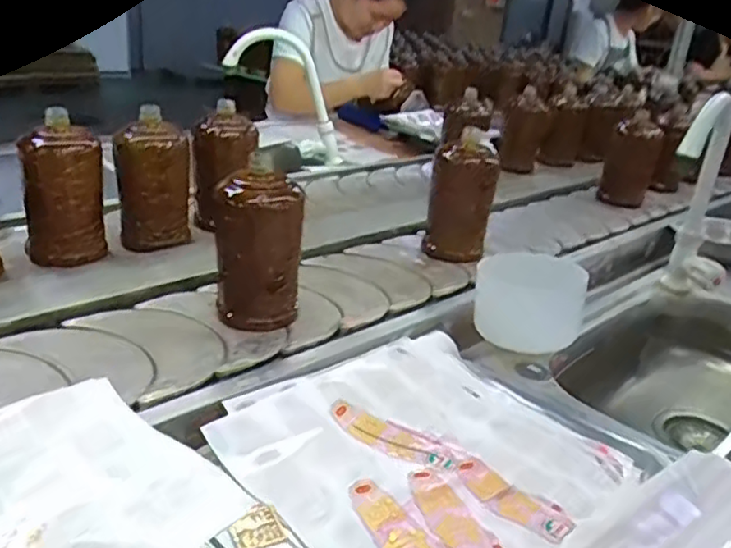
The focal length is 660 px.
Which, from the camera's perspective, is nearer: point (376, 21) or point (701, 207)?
point (701, 207)

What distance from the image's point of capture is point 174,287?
2.592 feet

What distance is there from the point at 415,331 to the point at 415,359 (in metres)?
0.043

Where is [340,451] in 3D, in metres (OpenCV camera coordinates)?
(-0.021, 0.149, 0.552)

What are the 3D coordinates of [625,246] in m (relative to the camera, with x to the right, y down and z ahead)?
(0.451, -0.048, 1.141)

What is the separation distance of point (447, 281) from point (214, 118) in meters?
0.405

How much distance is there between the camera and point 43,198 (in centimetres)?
77.6

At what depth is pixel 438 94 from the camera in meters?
2.644

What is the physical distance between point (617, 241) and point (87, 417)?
0.914 m

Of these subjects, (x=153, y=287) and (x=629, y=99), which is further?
(x=629, y=99)

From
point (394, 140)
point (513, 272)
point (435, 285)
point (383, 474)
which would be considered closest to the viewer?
point (383, 474)

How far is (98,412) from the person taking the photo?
46.9cm

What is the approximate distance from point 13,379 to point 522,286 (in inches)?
20.41

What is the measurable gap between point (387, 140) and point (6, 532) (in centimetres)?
149.5

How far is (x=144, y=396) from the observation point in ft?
1.863

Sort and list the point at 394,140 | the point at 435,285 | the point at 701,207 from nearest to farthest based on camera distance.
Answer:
the point at 435,285 < the point at 701,207 < the point at 394,140

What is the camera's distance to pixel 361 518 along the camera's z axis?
1.598 ft

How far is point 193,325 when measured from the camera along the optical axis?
27.52 inches

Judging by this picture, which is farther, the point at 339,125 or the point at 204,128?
the point at 339,125

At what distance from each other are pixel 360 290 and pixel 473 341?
15.7cm

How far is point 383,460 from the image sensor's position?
549 millimetres

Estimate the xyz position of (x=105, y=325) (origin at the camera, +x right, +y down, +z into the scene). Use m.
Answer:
(-0.269, 0.053, 0.681)

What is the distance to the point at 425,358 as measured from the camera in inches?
27.43
